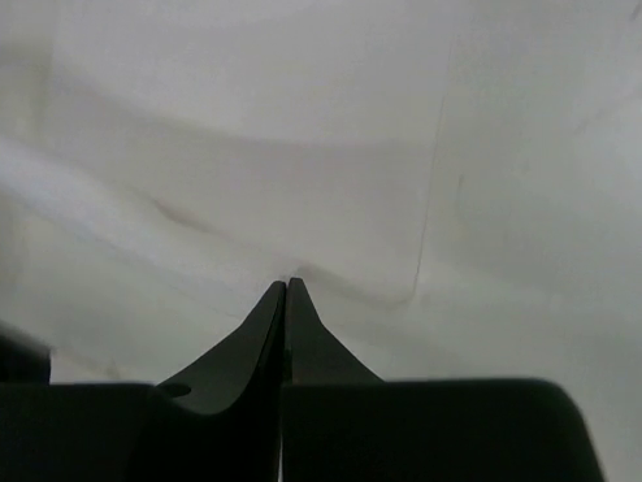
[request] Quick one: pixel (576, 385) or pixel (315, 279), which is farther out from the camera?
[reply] It's pixel (315, 279).
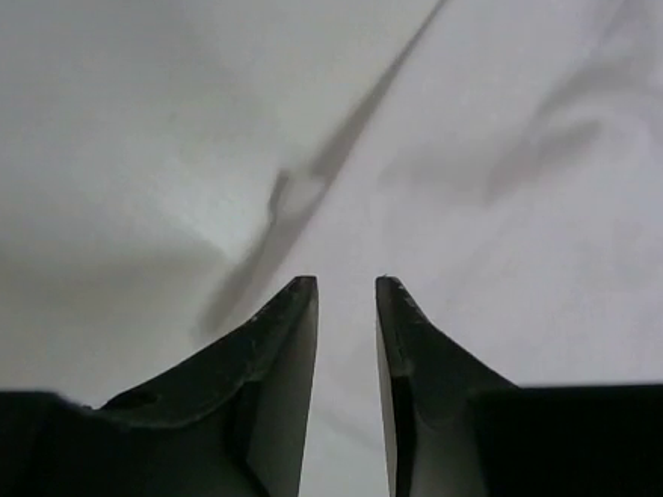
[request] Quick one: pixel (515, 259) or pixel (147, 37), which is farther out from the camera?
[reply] It's pixel (515, 259).
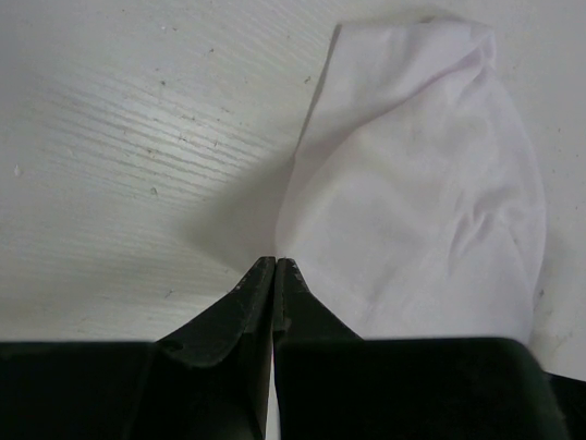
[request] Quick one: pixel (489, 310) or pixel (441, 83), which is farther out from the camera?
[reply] It's pixel (489, 310).
